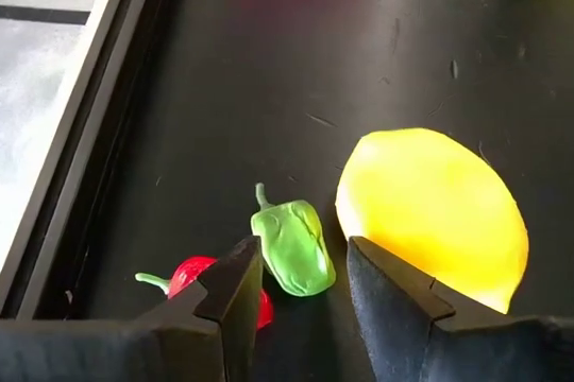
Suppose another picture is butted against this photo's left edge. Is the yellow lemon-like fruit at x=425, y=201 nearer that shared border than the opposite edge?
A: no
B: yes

A

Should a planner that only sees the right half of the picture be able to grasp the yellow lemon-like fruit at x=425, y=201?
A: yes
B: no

A

